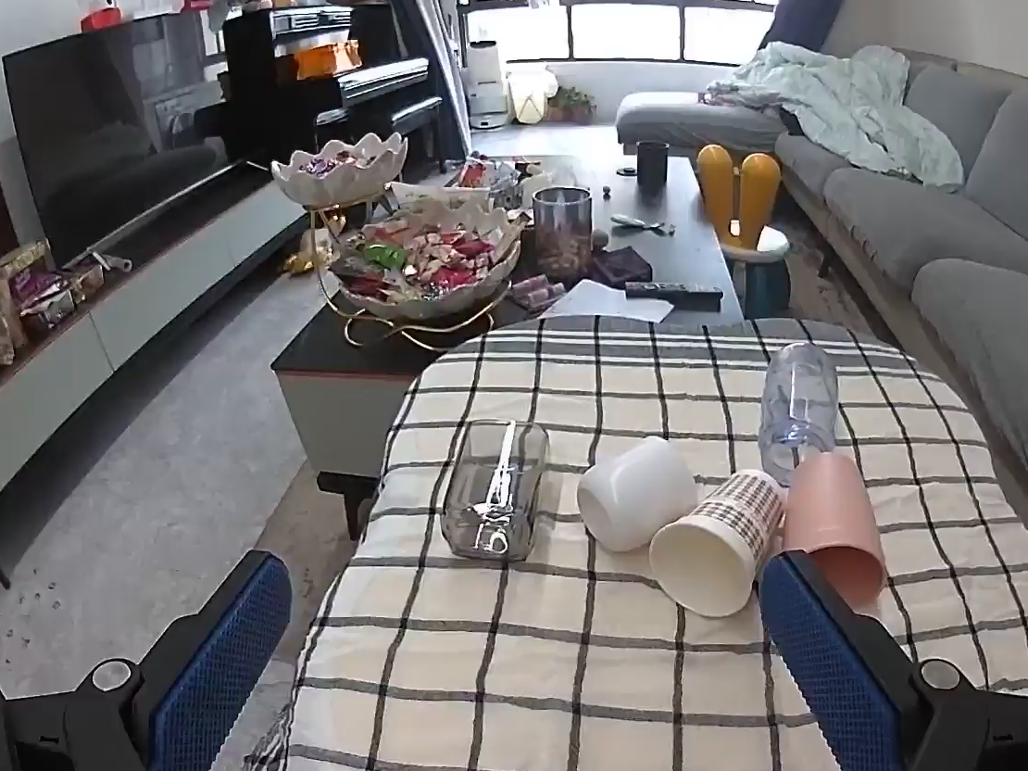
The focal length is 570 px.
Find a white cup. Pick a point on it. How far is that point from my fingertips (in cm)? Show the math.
Where the fingertips would meet: at (523, 542), depth: about 13.1 cm
White cup: at (636, 490), depth: about 36.8 cm
Ahead = object depth - fingertip depth = 36.8 - 13.1 = 23.7 cm
Right of the fingertips: about 7.4 cm
Down from the fingertips: about 2.9 cm
Distance = sqrt(ahead^2 + right^2 + down^2) = sqrt(23.7^2 + 7.4^2 + 2.9^2) = 25.0 cm
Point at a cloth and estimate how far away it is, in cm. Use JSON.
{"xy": [533, 762], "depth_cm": 27.2}
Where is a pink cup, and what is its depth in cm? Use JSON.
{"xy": [827, 519], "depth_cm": 31.7}
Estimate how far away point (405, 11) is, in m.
2.805
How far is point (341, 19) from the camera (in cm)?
243.9
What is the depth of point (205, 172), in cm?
190.8
